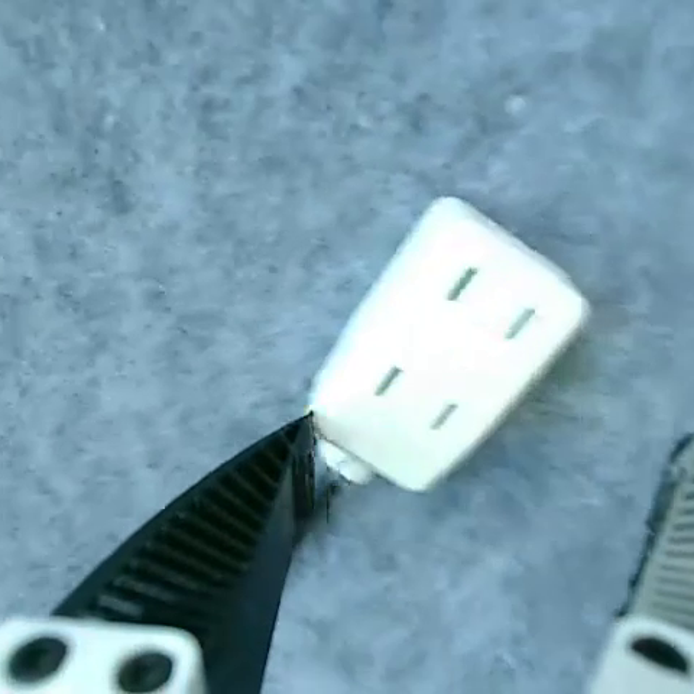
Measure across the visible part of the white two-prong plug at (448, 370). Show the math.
Actual span ≈ 3.3 cm
Endpoints: (358, 306), (508, 412)
Apparent span = sqrt((508 - 358)^2 + (412 - 306)^2) = 184 px
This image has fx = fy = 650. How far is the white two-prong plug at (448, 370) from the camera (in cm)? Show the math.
Distance from the camera = focal length * actual span / apparent span = 650 * 3.3 / 184 = 11.7 cm
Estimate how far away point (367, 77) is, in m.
0.113
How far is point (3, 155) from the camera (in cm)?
12.1
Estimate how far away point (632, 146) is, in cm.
11.7
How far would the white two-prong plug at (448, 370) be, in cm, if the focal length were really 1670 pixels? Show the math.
Distance from the camera = focal length * actual span / apparent span = 1670 * 3.3 / 184 = 30.0 cm
